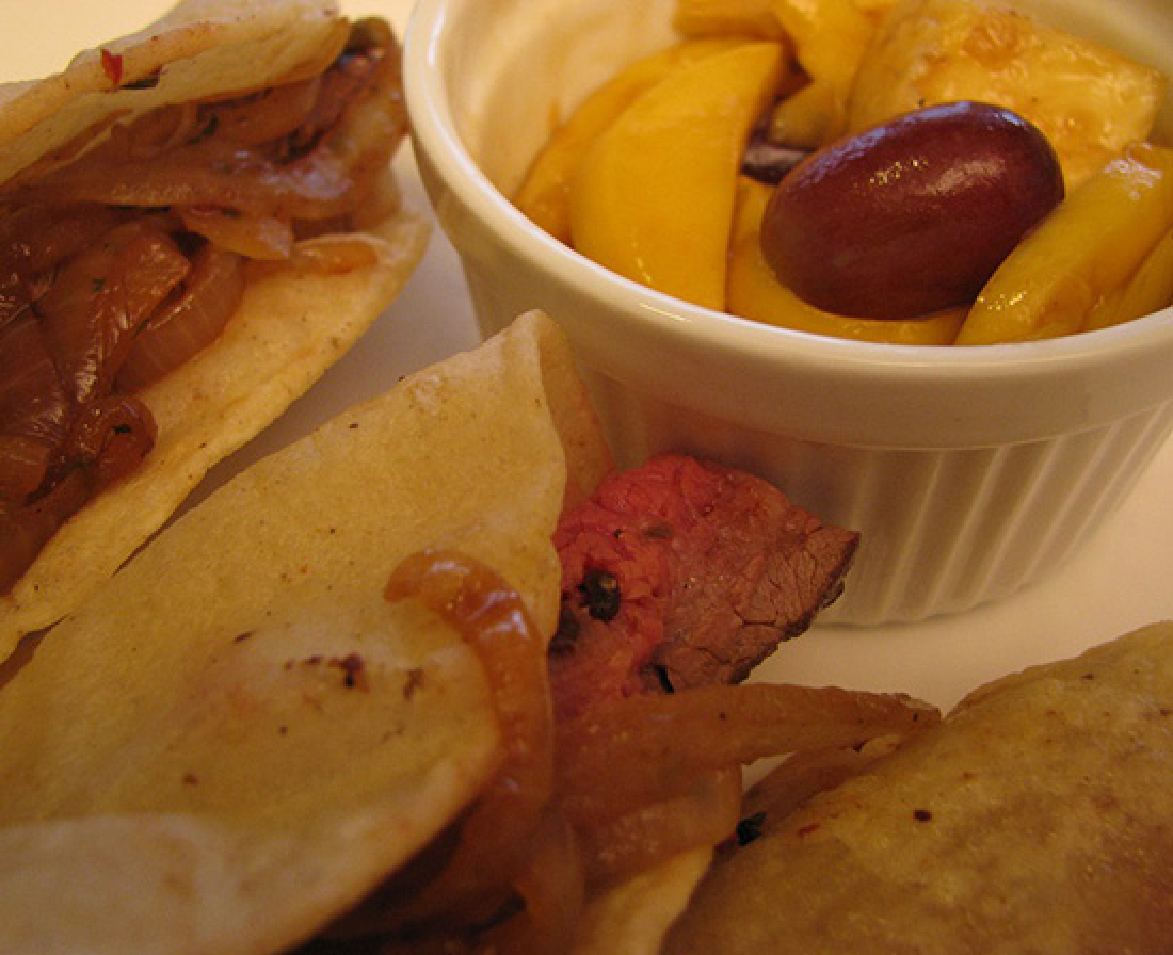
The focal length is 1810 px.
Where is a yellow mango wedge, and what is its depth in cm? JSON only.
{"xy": [675, 175], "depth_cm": 16.8}
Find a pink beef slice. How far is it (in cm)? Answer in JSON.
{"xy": [685, 580], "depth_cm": 15.6}
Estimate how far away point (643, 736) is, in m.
0.14
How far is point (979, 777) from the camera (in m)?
0.15
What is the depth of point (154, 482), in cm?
17.8
